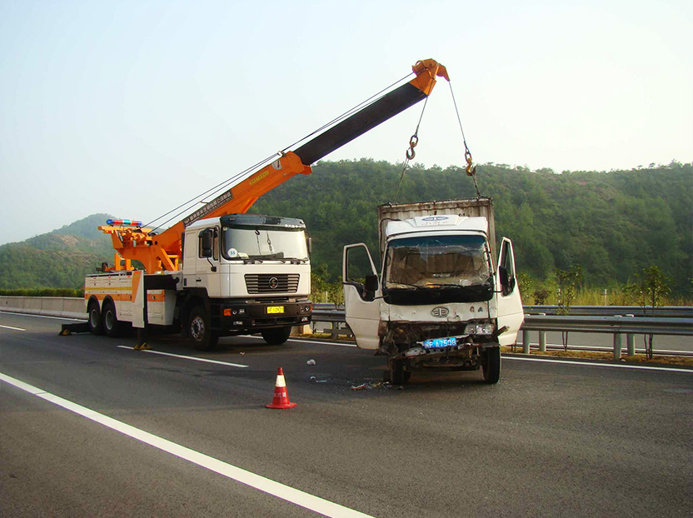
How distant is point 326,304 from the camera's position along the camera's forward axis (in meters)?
24.3

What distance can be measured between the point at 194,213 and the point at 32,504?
12118 mm

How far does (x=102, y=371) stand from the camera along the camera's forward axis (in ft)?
34.9

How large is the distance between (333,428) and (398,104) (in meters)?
8.36

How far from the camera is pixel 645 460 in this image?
4.91 m

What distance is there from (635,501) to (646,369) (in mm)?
5730

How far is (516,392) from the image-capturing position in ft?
25.3

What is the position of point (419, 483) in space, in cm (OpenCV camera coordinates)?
(56, 174, 445)

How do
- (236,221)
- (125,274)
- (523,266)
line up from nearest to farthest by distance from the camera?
1. (236,221)
2. (125,274)
3. (523,266)

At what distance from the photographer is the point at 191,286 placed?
44.3 ft

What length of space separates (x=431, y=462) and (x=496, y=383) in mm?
3643

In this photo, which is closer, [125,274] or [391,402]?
[391,402]

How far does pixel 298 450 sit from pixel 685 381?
5.83m

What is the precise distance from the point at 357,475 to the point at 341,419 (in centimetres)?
200

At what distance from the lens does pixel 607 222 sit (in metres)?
53.7

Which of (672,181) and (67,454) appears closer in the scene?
(67,454)

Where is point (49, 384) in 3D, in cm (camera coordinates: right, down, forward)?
(-481, 203, 930)

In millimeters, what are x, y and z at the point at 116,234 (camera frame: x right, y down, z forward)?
(-7006, -747, 17453)

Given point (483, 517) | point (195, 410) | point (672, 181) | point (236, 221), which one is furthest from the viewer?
point (672, 181)

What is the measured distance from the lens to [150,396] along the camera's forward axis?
26.8 feet

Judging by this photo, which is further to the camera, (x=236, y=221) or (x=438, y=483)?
(x=236, y=221)

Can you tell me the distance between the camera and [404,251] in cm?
879

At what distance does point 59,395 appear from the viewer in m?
8.41
